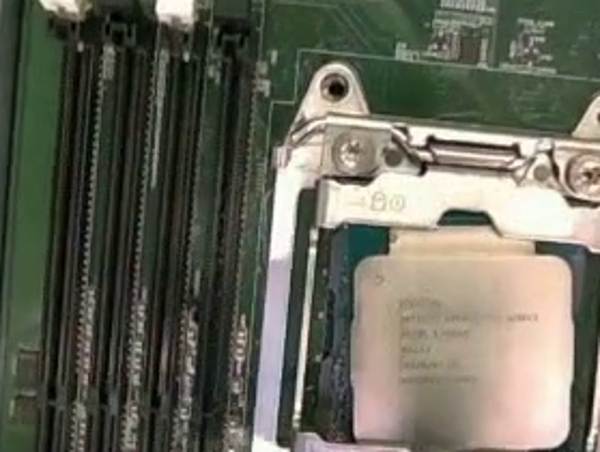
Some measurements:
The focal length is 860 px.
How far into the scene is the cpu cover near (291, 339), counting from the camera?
174 millimeters
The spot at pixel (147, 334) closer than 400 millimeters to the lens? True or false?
true
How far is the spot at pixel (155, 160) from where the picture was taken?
171 millimeters
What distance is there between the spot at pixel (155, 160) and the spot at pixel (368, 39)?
48 millimeters
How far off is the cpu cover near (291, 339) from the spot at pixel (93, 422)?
43 millimeters
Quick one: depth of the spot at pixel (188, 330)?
175 millimeters
